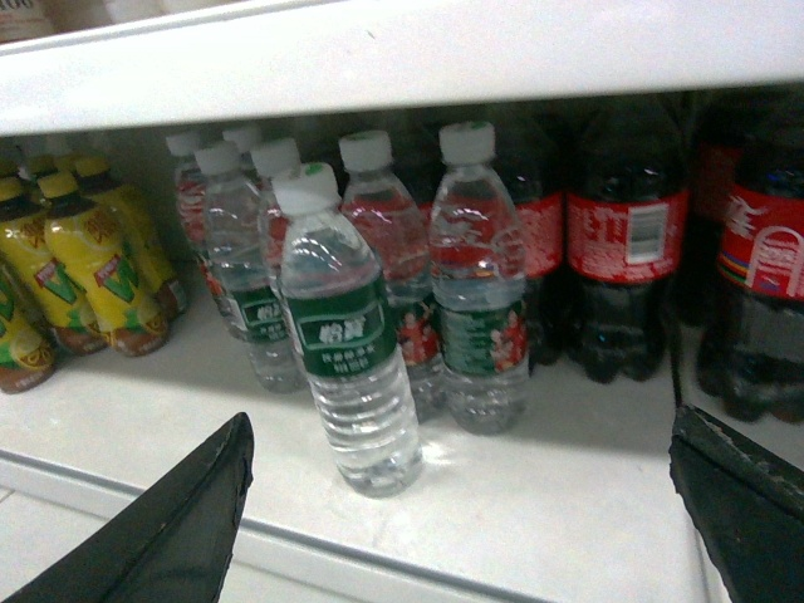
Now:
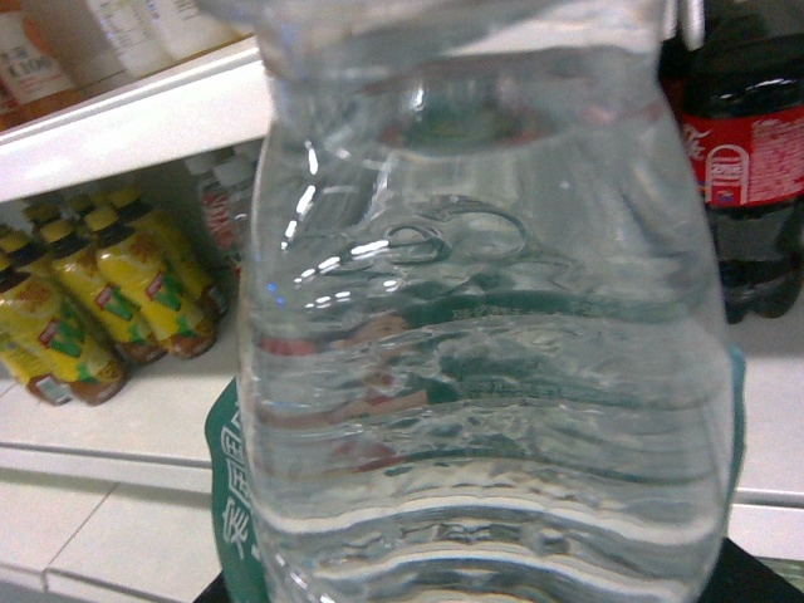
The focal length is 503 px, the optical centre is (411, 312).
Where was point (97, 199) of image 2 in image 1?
[60, 163]
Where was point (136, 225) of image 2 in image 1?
[98, 199]
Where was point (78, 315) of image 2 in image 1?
[12, 288]
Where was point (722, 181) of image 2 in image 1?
[771, 267]
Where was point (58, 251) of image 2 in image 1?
[3, 213]
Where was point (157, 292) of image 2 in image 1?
[108, 277]
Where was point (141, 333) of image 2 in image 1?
[82, 320]
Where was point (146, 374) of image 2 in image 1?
[79, 367]
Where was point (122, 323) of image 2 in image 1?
[62, 305]
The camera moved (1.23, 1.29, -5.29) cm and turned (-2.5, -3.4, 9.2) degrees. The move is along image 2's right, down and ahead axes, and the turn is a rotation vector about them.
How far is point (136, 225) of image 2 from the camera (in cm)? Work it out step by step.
Match in image 1: (98, 199)
Lens distortion: small
Without the rotation = (98, 199) rotated by (2.5, 3.4, -9.2) degrees = (120, 228)
Disparity in x = 120 - 136 = -16 px
Pixels from centre = 120 - 411 = -291 px
Depth = (focal length * move right - pixels from centre * move ahead) / disparity = (503 * 1.23 - (-291) * (-5.29)) / (-16) = (618.69 - 1539.39) / (-16) = -920.7 / (-16) = 57.5 cm
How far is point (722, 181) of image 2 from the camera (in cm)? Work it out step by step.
Match in image 1: (771, 267)
Lens distortion: small
Without the rotation = (771, 267) rotated by (2.5, 3.4, -9.2) degrees = (807, 180)
Disparity in x = 807 - 722 = 85 px
Pixels from centre = 807 - 411 = 396 px
Depth = (focal length * move right - pixels from centre * move ahead) / disparity = (503 * 1.23 - 396 * (-5.29)) / 85 = (618.69 - (-2094.84)) / 85 = 2713.53 / 85 = 31.9 cm
